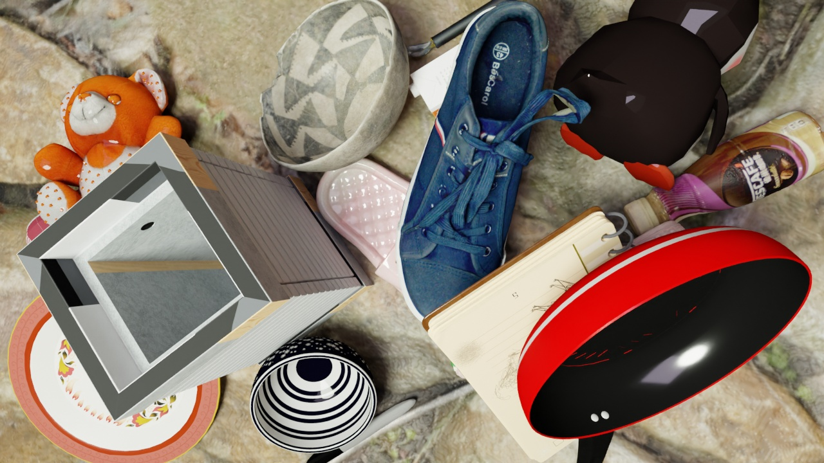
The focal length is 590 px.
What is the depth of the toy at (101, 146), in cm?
64.2
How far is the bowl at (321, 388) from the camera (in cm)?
59.2
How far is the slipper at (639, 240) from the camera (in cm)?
53.5
